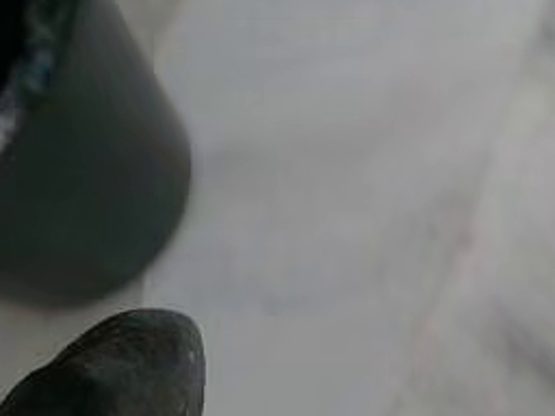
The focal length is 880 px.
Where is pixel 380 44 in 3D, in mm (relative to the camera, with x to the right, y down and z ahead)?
(90, -141, 771)

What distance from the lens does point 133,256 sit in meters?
0.700

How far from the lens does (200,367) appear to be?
10.3 centimetres

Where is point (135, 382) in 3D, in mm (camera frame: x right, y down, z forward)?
(-12, 15, 78)

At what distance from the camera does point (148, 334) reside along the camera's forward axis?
0.087 meters

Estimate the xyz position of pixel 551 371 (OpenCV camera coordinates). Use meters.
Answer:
(0.210, 0.125, 0.651)

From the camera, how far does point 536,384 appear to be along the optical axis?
65.0cm

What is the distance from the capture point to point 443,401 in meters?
0.657

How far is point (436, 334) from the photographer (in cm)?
67.4

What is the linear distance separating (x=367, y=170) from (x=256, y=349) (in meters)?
0.174

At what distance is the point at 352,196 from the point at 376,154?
0.136 ft

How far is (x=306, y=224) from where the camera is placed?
72.5 centimetres

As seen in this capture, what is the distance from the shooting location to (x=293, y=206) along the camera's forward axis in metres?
0.733

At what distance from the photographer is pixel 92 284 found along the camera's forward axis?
705 mm

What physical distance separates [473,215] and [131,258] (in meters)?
0.274

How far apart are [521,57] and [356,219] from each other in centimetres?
19.8
